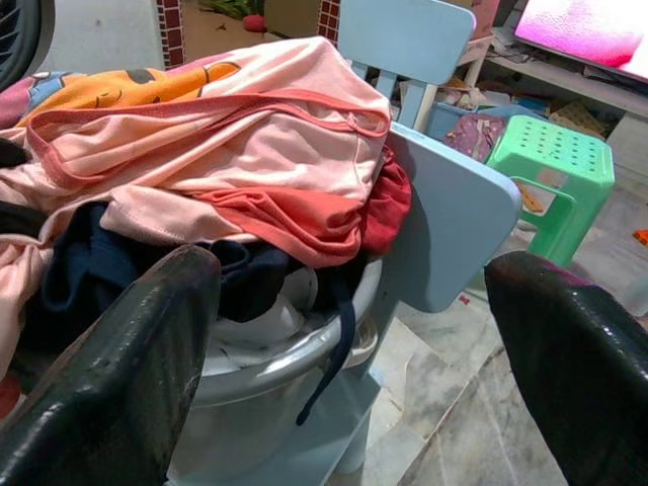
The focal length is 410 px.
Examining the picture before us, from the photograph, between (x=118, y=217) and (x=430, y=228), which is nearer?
(x=118, y=217)

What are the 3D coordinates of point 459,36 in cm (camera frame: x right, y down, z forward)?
(34.0, -50.8, 102.0)

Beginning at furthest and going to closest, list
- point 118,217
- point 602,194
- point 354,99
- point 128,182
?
point 602,194 > point 354,99 > point 128,182 > point 118,217

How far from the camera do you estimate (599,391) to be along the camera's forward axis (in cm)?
6.5

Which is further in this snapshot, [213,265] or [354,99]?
[354,99]

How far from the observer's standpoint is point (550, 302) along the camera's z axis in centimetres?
7.6

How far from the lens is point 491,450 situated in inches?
34.35

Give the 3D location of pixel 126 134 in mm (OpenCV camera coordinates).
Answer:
(-136, -73, 283)

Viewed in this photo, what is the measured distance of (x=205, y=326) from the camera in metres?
0.093

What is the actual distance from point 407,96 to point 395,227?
2.915ft

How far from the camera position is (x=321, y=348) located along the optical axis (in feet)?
0.968

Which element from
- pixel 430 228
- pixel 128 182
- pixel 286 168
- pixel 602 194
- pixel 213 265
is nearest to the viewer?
pixel 213 265

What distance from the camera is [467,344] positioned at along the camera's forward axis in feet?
3.467

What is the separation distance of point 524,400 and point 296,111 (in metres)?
0.297

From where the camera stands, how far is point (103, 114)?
0.944ft

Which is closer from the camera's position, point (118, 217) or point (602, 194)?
point (118, 217)

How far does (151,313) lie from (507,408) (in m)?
1.058

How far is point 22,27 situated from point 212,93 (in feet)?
0.950

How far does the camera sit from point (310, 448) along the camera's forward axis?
54.3 centimetres

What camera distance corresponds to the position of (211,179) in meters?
0.296

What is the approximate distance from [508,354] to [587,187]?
39.40 inches

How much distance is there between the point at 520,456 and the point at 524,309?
3.207 ft

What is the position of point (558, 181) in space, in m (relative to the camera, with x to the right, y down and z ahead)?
(0.541, -0.134, 0.939)
